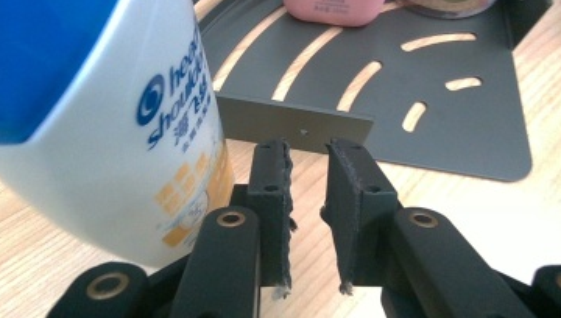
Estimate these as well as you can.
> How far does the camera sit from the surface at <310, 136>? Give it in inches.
7.1 inches
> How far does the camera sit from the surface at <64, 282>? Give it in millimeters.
161 millimeters
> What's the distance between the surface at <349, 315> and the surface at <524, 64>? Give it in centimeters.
20.5 centimeters
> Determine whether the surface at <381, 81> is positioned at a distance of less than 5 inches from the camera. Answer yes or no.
No
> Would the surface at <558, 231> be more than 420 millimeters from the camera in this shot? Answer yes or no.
No
